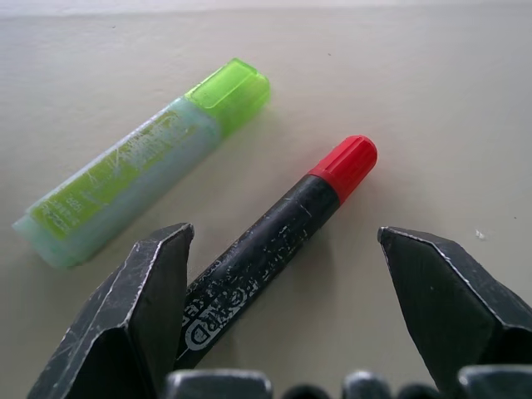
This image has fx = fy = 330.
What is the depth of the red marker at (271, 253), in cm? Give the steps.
Real size ~ 1.7 cm
Opposite edges: (247, 231), (285, 265)
Size in pixels = sqrt((285 - 247)**2 + (265 - 231)**2) = 51 px
Depth = focal length * real size / size in pixels = 330 * 1.7 / 51 = 11.0 cm
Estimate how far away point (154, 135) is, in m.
0.121
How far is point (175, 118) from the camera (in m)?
0.126
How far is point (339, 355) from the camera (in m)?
0.102
